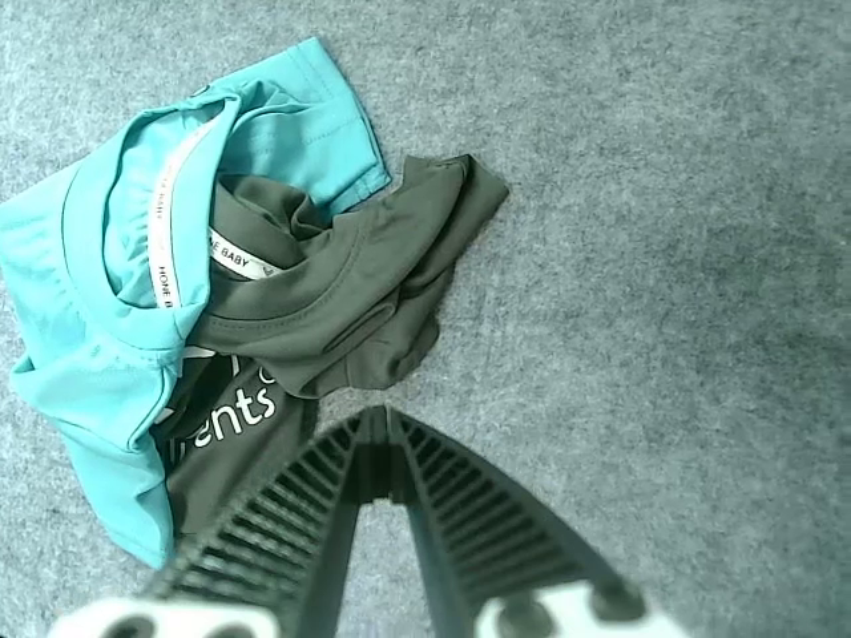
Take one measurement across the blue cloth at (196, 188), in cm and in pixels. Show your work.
Actual size ≈ 21.4 cm
Edges: (57, 427), (274, 56)
Size in pixels = sqrt((274 - 57)^2 + (427 - 56)^2) = 430 px
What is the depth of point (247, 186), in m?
0.278
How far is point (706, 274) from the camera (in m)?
0.266
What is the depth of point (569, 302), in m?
0.279
